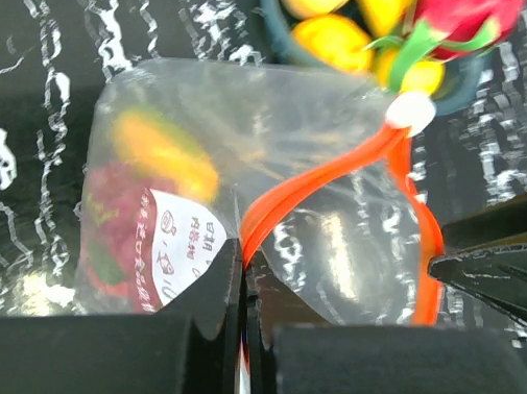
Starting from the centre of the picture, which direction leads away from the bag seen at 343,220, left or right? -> Left.
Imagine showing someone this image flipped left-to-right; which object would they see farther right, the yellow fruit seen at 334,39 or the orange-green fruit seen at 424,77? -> The yellow fruit.
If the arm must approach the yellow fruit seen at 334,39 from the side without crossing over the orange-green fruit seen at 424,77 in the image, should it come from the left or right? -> Left.
